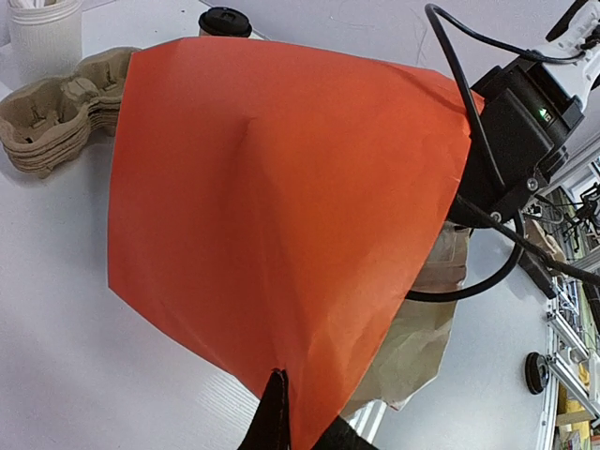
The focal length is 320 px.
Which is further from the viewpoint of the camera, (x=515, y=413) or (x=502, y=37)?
(x=502, y=37)

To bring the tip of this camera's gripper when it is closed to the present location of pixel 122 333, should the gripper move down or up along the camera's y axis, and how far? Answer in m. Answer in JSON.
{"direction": "down", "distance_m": 0.058}

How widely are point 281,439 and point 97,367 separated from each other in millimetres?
271

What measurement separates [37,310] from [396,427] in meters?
0.425

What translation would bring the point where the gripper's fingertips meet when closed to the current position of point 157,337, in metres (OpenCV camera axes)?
(-0.131, 0.064, 0.188)

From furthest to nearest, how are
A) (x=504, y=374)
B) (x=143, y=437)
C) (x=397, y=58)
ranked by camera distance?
(x=397, y=58)
(x=504, y=374)
(x=143, y=437)

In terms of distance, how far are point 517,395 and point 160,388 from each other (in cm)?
58.8

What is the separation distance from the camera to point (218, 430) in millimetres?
258

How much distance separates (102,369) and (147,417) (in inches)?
2.43

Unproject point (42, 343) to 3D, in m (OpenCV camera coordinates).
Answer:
(-0.238, 0.119, 0.225)

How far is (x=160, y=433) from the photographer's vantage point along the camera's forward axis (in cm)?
23.5

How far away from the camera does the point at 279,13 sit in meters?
0.623

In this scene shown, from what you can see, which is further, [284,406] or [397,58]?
[397,58]

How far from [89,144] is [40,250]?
15.3cm

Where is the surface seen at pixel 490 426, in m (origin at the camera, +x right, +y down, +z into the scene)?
(0.324, 0.335, 0.371)

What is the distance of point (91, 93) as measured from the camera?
292 mm

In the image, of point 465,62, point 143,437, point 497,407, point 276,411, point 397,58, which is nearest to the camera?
point 276,411

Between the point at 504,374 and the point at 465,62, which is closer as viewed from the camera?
the point at 504,374

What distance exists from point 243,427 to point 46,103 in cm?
42.2

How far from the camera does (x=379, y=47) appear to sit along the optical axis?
584mm

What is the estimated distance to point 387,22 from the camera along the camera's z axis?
53.8 cm

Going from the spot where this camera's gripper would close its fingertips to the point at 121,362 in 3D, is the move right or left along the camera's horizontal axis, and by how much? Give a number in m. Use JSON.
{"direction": "left", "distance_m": 0.161}

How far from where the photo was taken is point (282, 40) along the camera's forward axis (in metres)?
0.665

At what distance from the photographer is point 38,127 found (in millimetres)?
285

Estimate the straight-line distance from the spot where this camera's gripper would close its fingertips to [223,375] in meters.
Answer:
0.232

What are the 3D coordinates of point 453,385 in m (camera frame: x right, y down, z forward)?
(0.240, 0.245, 0.385)

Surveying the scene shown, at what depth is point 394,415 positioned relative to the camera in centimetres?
33.2
